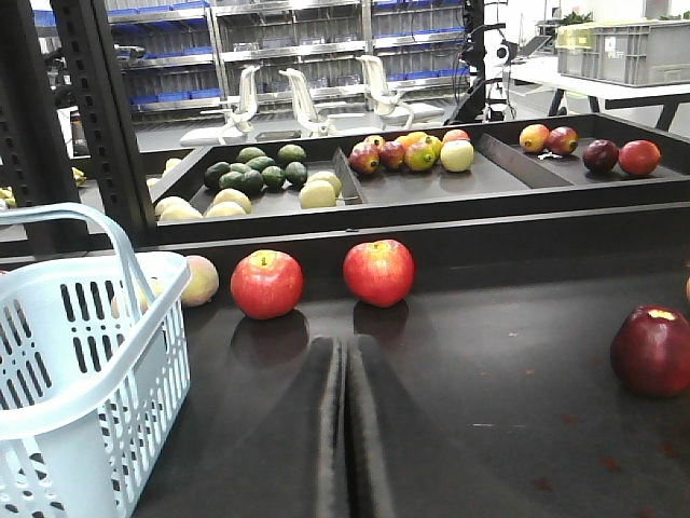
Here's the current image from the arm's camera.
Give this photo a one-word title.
Fruit
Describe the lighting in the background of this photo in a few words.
Bright and slightly overexposed
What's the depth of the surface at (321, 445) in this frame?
7.5 cm
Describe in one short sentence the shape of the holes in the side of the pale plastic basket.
The holes are narrow, elongated slots with rounded ends.
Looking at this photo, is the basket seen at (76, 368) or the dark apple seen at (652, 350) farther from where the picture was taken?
the basket
